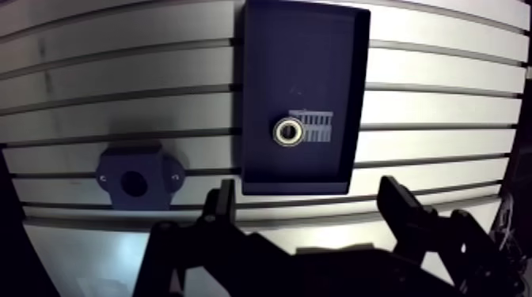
Query: Compared to 2 centimetres, is the dark housing near <134, 178> wider?
Result: Yes.
Query: Report the point-to-point distance between the shallow dark tray near <361, 95> and the dark housing near <134, 178>. Roughly is fine.
Result: 27 centimetres.
Query: Distance of the dark housing near <134, 178> from the lens? Roughly is fine.
Result: 34 centimetres.
Query: depth of the pale striped label near <316, 126>
Roughly is fine.
Result: 34 centimetres.
